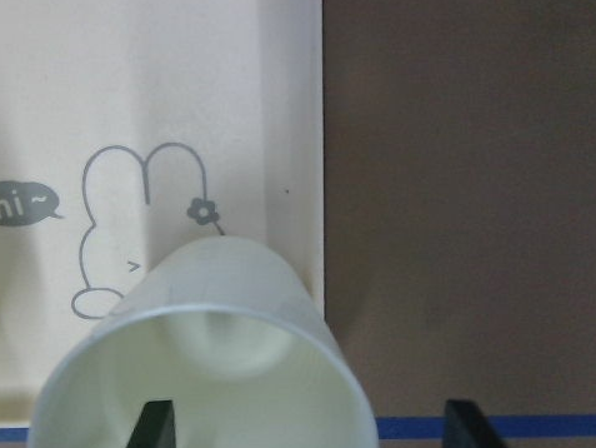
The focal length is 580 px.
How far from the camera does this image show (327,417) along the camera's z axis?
164mm

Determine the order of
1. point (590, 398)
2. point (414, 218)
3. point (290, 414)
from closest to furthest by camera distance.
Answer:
1. point (290, 414)
2. point (414, 218)
3. point (590, 398)

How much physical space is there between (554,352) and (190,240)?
14.1 centimetres

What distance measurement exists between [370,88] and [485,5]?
4.4cm

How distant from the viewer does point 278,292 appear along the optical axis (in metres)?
0.15

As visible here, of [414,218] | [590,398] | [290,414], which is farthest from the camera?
[590,398]

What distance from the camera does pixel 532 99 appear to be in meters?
0.19

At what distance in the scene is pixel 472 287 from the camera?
0.696 feet

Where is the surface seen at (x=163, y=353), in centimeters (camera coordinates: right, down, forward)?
(-4.9, 4.7, 21.1)

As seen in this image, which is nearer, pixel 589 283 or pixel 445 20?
pixel 445 20

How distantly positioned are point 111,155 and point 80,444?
0.09 metres

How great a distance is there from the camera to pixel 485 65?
19.0 cm

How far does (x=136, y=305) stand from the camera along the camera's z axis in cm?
13.0

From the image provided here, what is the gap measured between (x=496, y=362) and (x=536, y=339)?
17mm

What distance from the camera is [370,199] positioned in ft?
0.66

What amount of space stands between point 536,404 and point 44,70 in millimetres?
214

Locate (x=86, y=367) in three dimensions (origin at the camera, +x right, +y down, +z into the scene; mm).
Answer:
(-52, 35, 140)

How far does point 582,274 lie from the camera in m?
0.21

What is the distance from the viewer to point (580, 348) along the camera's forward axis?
221mm

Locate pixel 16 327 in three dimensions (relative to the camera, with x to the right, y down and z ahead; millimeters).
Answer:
(-101, 37, 205)

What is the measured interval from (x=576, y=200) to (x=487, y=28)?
0.07 metres

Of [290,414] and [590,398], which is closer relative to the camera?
[290,414]

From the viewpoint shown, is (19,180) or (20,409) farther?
(20,409)
